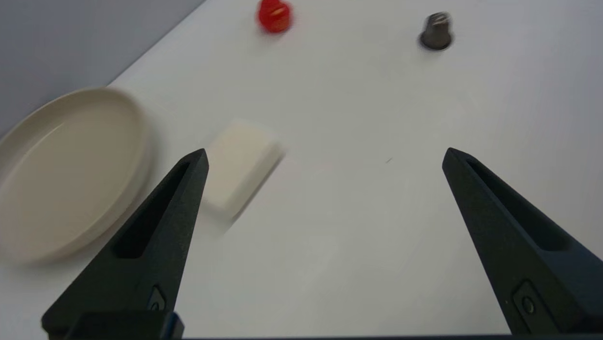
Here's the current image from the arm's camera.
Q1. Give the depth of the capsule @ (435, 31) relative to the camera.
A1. 32 cm

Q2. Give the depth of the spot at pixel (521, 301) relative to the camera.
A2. 8 cm

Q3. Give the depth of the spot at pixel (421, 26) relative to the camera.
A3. 35 cm

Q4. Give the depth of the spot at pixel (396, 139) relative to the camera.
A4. 29 cm

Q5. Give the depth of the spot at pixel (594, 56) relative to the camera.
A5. 28 cm

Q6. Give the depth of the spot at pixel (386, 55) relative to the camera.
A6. 34 cm

